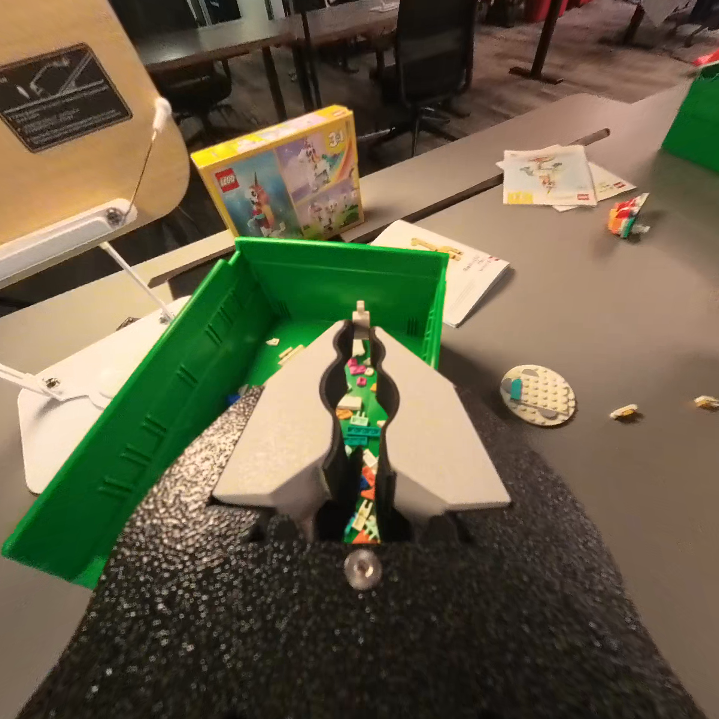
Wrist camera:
Which sits further from the lens, the spot at pixel (661, 307) or the spot at pixel (50, 487)? Answer: spot at pixel (661, 307)
Can you tell me whether the spot at pixel (72, 622) or the spot at pixel (267, 64) is closer to the camera? Answer: spot at pixel (72, 622)
Of the two, the spot at pixel (715, 22) and the spot at pixel (337, 313), which is closest to the camera? Answer: spot at pixel (337, 313)
depth of the spot at pixel (54, 70)
(Unit: cm) Leave out the unit. Answer: 19.2
